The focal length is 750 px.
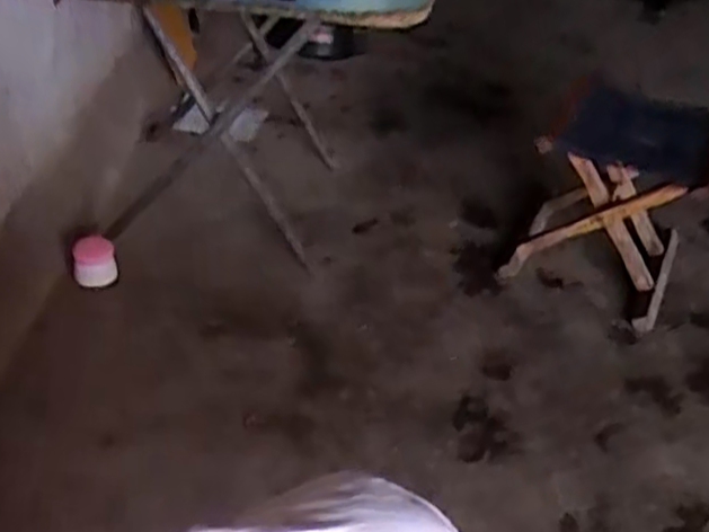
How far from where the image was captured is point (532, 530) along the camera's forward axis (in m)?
0.900

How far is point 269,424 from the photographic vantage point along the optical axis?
3.301 ft

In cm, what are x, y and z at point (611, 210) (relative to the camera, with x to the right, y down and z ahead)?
(41.1, -8.9, 119.8)

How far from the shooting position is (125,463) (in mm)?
986

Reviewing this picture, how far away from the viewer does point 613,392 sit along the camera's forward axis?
1085 mm

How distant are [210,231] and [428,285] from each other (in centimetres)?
36.4

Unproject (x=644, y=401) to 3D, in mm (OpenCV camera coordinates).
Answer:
(420, 197, 1084)

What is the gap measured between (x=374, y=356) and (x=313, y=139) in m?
0.560

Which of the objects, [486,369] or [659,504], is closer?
[659,504]

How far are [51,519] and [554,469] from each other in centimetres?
64.1

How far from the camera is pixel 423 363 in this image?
108.8 cm

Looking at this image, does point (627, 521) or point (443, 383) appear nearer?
point (627, 521)

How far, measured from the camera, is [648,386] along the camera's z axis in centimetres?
110.1

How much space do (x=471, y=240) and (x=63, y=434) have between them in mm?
750

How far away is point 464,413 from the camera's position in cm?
104.5

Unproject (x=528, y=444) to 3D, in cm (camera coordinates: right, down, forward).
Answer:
(23.4, 24.0, 100.9)

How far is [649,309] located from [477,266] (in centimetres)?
29.1

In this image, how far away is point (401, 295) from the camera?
4.127 feet

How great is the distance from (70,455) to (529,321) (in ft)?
2.291

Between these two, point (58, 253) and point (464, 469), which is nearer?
point (464, 469)

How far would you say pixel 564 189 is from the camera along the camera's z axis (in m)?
1.390
